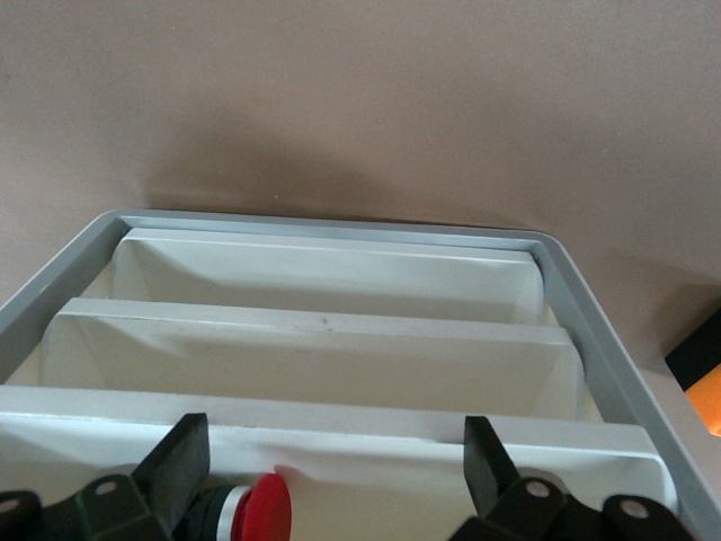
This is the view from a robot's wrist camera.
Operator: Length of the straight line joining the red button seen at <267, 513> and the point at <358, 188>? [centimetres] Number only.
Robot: 18.1
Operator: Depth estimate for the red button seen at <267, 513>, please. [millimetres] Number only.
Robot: 149
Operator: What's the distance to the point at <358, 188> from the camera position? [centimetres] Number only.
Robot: 26.7
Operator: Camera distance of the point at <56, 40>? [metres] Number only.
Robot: 0.227
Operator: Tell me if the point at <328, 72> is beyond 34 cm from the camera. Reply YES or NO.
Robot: NO
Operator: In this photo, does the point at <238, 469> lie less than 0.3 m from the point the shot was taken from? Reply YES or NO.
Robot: YES
